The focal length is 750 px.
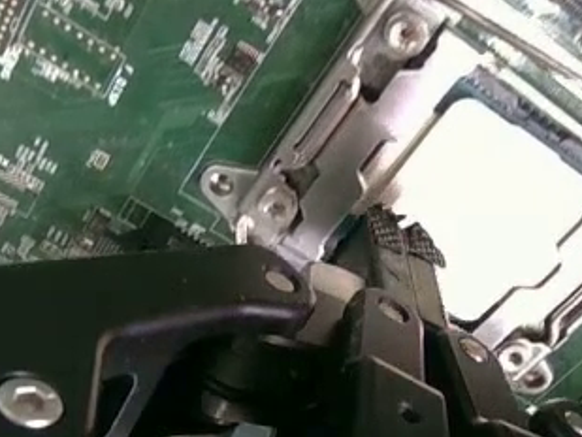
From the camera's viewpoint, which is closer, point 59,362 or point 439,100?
point 59,362

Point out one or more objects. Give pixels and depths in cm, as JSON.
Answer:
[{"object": "cpu cover", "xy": [321, 136], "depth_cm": 15.8}]

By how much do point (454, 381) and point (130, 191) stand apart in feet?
0.307

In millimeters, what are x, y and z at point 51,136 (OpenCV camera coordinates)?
(-52, -18, 170)

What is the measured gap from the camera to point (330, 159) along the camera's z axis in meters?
0.159

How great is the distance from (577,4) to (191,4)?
0.245ft

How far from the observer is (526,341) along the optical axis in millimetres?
176

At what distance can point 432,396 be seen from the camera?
0.096 meters

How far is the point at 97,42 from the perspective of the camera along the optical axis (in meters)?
0.160

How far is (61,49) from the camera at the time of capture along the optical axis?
0.529 ft

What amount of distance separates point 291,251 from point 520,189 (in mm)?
52

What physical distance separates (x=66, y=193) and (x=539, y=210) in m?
0.106

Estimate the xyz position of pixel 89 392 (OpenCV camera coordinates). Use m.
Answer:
(-0.020, 0.017, 0.074)

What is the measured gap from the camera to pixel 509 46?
14.8 cm

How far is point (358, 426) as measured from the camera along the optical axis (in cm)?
8.3

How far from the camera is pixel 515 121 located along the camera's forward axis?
0.152 metres

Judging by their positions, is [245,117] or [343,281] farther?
[245,117]

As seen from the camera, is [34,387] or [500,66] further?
[500,66]
